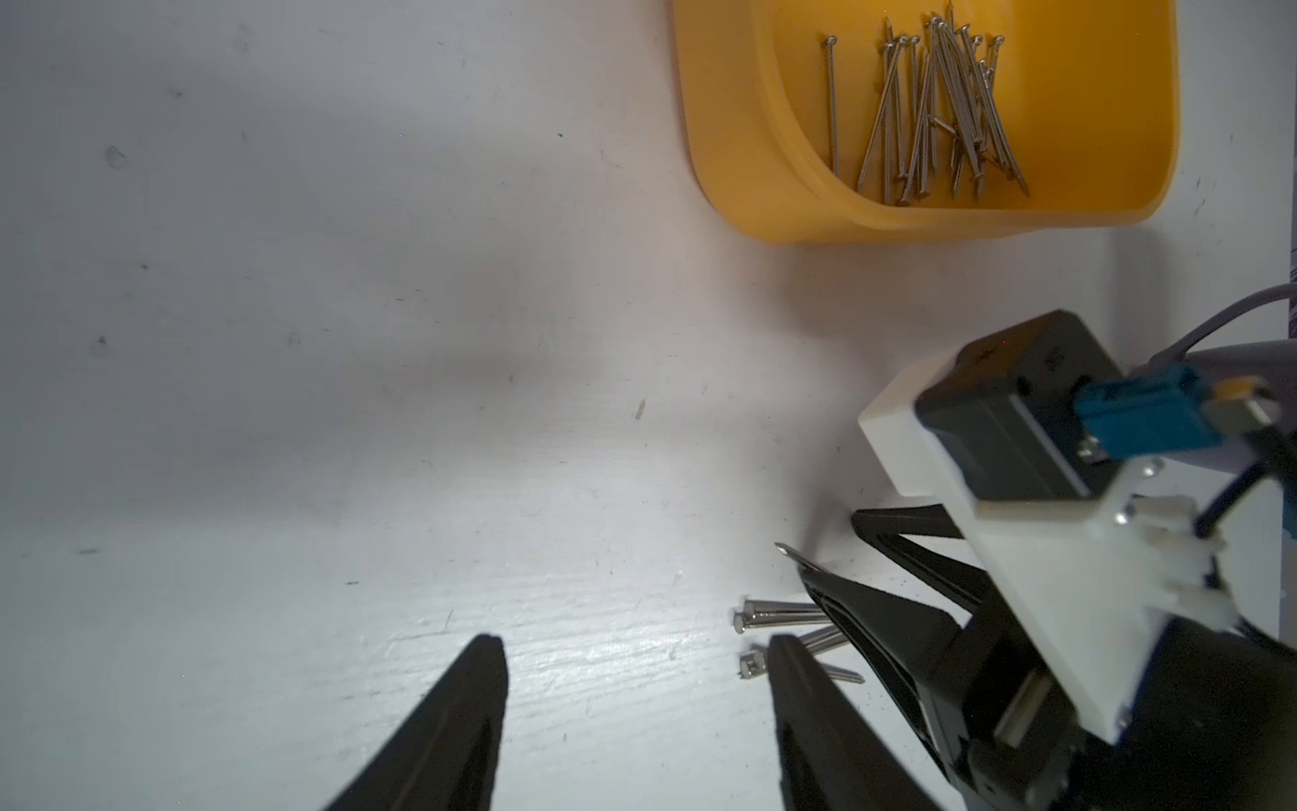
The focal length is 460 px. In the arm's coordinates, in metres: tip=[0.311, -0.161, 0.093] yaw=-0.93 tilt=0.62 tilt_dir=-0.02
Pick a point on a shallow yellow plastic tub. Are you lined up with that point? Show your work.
Shallow yellow plastic tub: pixel (1087, 82)
Spot straight below the gripper: (554, 543)
Offset right in the image ≈ 0.267 m
Offset up in the image ≈ 0.204 m
Image right, in the arm's axes = (cos(yaw), sin(yaw)) = (cos(-0.93), sin(-0.93)) = (0.598, -0.802)
Image up, in the arm's axes = (-sin(yaw), cos(yaw)) = (0.802, 0.598)
Move = offset right × image right + offset up × image up = 0.267 × (0.598, -0.802) + 0.204 × (0.802, 0.598) = (0.323, -0.092) m
Target = tip + move = (0.311, -0.161) + (0.323, -0.092) = (0.634, -0.253) m
Length of the move = √(0.323² + (-0.092)²) = 0.336 m
Lined up (within 0.02 m)? 0.336 ≥ 0.02, so no
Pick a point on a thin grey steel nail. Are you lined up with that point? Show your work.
Thin grey steel nail: pixel (831, 40)
Spot straight below the gripper: (554, 543)
Offset right in the image ≈ 0.126 m
Offset up in the image ≈ 0.206 m
Image right, in the arm's axes = (cos(yaw), sin(yaw)) = (cos(-0.93), sin(-0.93)) = (0.598, -0.802)
Image up, in the arm's axes = (-sin(yaw), cos(yaw)) = (0.802, 0.598)
Move = offset right × image right + offset up × image up = 0.126 × (0.598, -0.802) + 0.206 × (0.802, 0.598) = (0.241, 0.022) m
Target = tip + move = (0.311, -0.161) + (0.241, 0.022) = (0.552, -0.139) m
Length of the move = √(0.241² + 0.022²) = 0.242 m
Lined up (within 0.02 m)? 0.242 ≥ 0.02, so no
